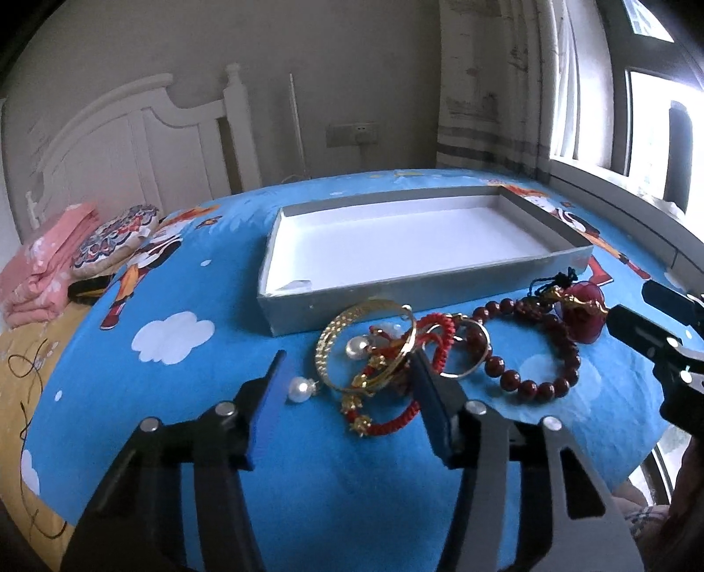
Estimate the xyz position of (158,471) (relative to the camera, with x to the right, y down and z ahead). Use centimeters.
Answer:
(-4.9, 4.6, 4.4)

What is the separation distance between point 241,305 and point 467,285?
6.84 inches

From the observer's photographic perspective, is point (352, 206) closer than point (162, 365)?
No

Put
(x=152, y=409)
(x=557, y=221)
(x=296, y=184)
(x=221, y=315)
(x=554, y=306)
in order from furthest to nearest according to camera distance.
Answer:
(x=296, y=184) > (x=557, y=221) > (x=221, y=315) > (x=554, y=306) > (x=152, y=409)

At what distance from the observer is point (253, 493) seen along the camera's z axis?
9.4cm

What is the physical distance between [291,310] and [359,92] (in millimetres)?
944

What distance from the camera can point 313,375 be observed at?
149 millimetres

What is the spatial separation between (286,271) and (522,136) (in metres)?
0.654

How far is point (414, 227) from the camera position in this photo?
0.286 metres

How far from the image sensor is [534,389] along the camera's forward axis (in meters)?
0.113

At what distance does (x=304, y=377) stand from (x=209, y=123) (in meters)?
0.999

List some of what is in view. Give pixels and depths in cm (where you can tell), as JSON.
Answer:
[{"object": "patterned cushion", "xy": [115, 238]}, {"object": "pearl", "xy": [302, 390], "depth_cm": 13.2}, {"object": "red bead bracelet", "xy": [528, 387]}, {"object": "gold bangle", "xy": [352, 321]}, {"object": "red cord bracelet", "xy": [396, 420]}, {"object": "shallow grey tray", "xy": [396, 296], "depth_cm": 17.3}]

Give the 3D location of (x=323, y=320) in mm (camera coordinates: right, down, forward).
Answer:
(-18, 19, 176)

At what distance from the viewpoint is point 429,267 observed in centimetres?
22.3

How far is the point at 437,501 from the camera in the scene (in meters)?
0.086

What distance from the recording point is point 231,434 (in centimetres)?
6.4

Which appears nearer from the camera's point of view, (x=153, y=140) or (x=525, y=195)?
(x=525, y=195)

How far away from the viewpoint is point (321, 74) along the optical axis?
0.722 metres
